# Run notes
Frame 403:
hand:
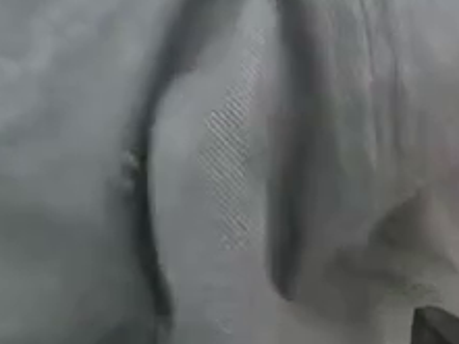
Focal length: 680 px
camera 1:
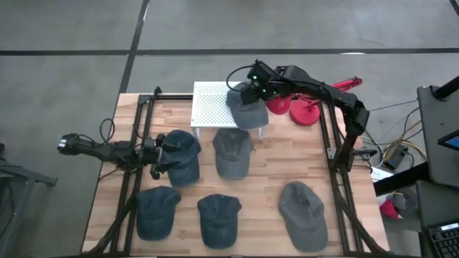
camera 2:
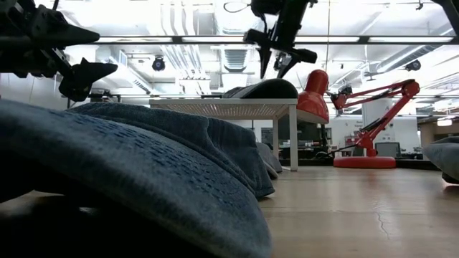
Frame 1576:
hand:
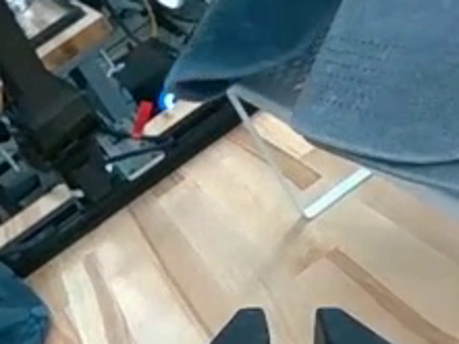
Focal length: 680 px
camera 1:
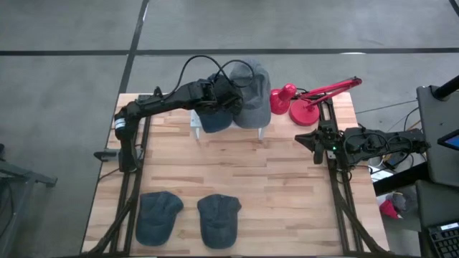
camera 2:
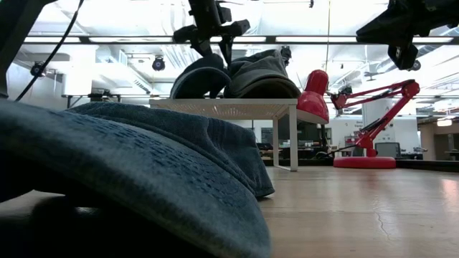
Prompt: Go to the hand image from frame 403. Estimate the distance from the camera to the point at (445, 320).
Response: 10.0 cm

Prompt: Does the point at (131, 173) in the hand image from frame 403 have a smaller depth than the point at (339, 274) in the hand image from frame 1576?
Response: yes

